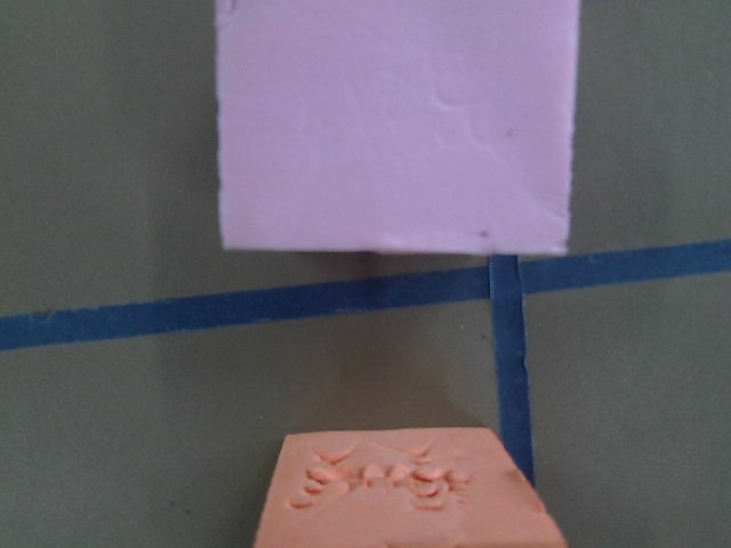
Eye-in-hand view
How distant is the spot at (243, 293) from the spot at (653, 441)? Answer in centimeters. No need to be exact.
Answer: 13 cm
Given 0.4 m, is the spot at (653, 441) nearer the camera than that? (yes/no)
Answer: Yes
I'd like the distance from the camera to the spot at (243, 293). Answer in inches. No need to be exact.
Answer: 6 in
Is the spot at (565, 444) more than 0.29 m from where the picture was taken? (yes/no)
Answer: No
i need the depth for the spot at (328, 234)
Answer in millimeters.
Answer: 93 mm
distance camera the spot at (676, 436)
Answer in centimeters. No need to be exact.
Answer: 16 cm
